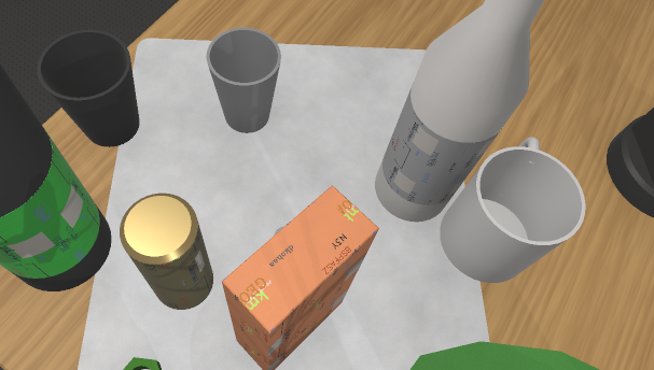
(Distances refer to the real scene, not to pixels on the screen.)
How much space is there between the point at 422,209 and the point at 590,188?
20.0 cm

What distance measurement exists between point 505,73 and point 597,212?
0.286 m

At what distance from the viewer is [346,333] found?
47.1cm

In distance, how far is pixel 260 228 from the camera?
0.507m

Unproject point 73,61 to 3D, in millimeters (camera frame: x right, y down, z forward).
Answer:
(-240, -117, 490)

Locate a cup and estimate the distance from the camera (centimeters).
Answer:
[245,65], 53.2 centimeters

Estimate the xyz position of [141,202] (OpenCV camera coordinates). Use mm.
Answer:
(-129, 12, 363)

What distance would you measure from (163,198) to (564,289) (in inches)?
15.01

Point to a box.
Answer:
[297, 278]

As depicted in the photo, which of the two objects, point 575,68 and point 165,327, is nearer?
point 165,327

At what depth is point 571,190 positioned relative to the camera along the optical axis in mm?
453

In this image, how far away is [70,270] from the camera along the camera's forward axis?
0.434 metres

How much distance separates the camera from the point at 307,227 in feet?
1.045

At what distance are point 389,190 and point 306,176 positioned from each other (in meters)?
0.088

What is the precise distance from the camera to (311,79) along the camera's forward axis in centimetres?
59.5

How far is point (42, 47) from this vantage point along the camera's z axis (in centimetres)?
161.9

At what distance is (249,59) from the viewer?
52.6 cm

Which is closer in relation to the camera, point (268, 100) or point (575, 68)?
point (268, 100)

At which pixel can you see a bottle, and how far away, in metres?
[471,81], 0.349 metres
